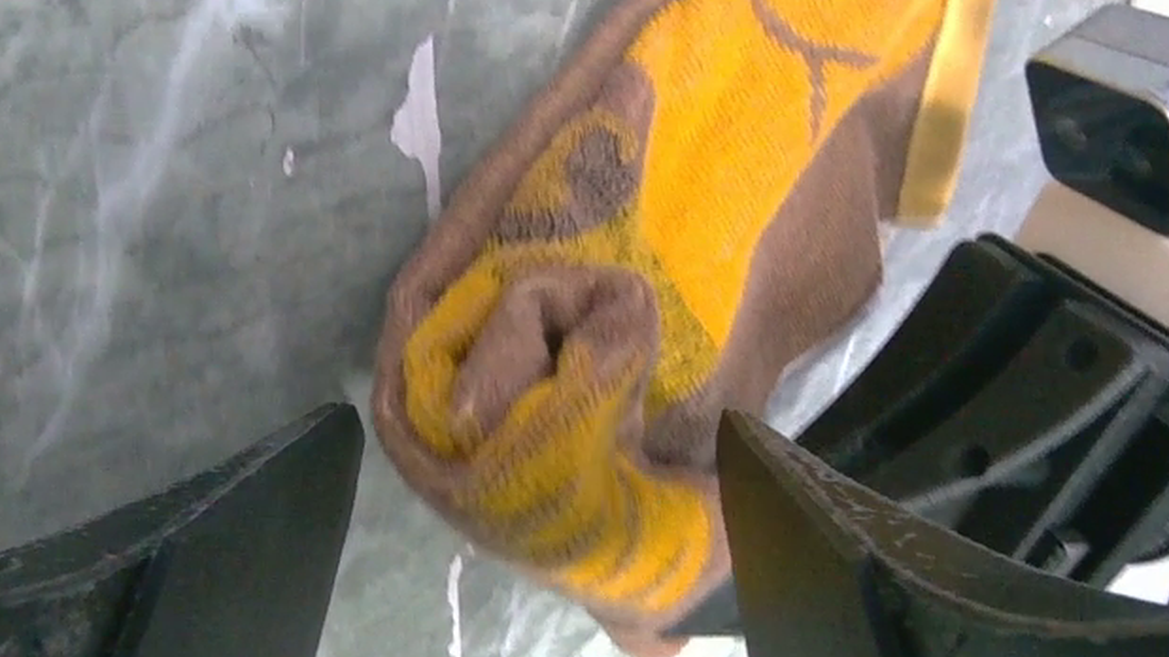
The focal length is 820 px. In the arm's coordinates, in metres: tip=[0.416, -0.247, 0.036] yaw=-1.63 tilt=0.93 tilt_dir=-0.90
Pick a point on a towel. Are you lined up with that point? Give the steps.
Towel: pixel (644, 257)
Where the gripper would land, going straight down: (534, 419)
Error right in the image: about 0.036 m
Error up in the image: about 0.023 m
Image right, in the arm's axes = (cos(yaw), sin(yaw)) = (cos(-1.63), sin(-1.63)) = (-0.059, -0.998)
Image up, in the arm's axes = (-sin(yaw), cos(yaw)) = (0.998, -0.059)
Move = error right * image right + error up * image up = 0.036 * (-0.059, -0.998) + 0.023 * (0.998, -0.059) = (0.021, -0.037) m
Target = tip + move = (0.416, -0.247) + (0.021, -0.037) = (0.437, -0.284) m
Length of the move = sqrt(0.021^2 + (-0.037)^2) = 0.043 m
Lined up (within 0.02 m)? 0.043 >= 0.02, so no
